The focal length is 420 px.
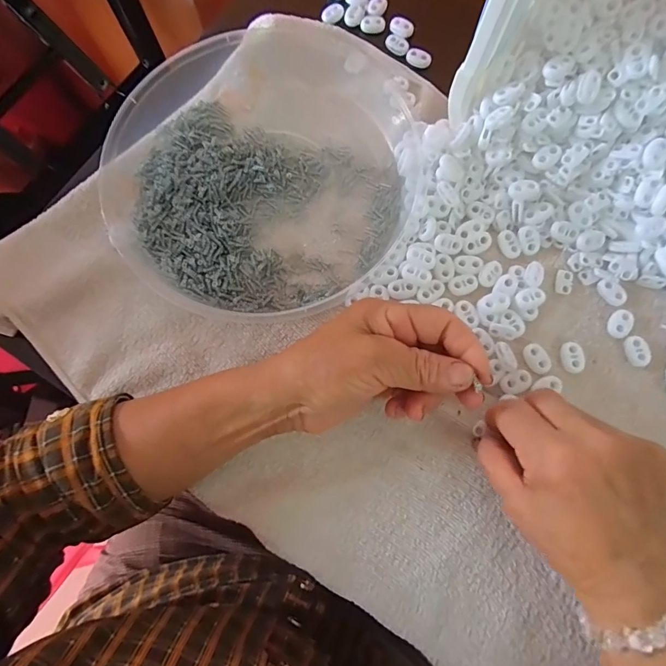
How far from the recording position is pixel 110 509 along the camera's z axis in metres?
0.241

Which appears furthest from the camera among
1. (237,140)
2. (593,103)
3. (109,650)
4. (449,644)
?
(237,140)

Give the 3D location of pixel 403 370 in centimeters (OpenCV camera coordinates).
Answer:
(3.8, 2.0, 22.6)

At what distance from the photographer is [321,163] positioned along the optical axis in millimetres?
338

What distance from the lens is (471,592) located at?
0.863 ft

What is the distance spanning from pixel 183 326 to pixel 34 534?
15.2 cm

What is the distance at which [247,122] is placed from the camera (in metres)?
0.349

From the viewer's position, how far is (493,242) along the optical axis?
1.042ft

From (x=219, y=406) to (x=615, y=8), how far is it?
1.193ft

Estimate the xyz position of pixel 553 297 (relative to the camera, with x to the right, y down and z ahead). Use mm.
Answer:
(165, -27, 310)

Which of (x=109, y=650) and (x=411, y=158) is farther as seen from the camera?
(x=411, y=158)

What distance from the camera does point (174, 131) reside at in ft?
1.114

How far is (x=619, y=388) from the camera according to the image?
296mm

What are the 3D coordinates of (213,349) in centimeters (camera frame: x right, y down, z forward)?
(-8.8, 1.2, 30.6)

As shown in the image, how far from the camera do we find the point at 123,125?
0.318 metres

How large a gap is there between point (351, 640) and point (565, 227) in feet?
1.251

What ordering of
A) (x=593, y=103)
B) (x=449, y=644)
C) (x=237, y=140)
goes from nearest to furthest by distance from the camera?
(x=449, y=644)
(x=593, y=103)
(x=237, y=140)

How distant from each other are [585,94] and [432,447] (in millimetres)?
265

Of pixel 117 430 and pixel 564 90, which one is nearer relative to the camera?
pixel 117 430

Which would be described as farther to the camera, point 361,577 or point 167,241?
point 167,241

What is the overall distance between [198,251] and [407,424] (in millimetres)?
196

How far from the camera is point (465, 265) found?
0.316 metres

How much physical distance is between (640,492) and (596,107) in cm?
25.6
